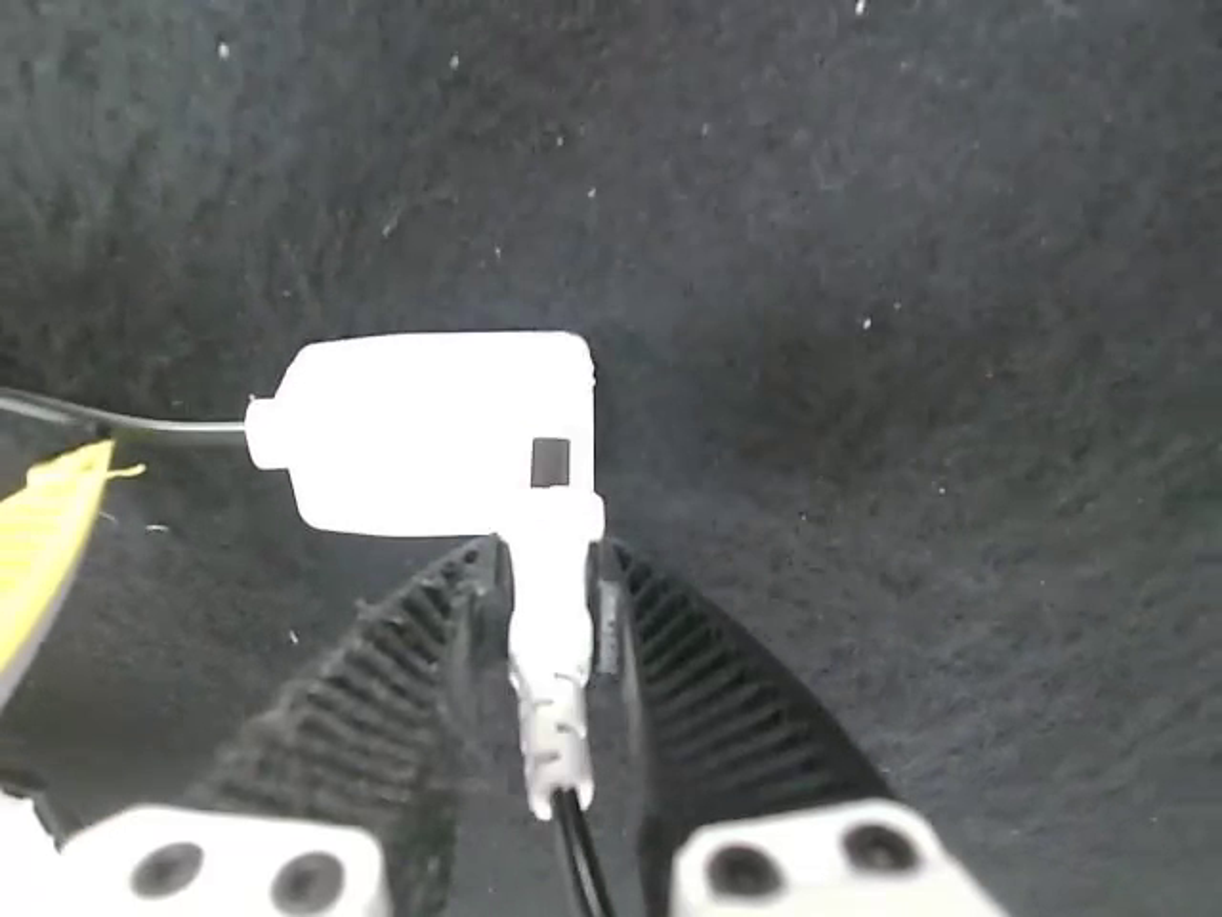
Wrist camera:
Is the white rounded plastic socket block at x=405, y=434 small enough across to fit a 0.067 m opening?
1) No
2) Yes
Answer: 2)
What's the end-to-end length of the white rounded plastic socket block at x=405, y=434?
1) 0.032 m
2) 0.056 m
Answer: 2)
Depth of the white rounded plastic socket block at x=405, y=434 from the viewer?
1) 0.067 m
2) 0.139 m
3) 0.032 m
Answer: 2)
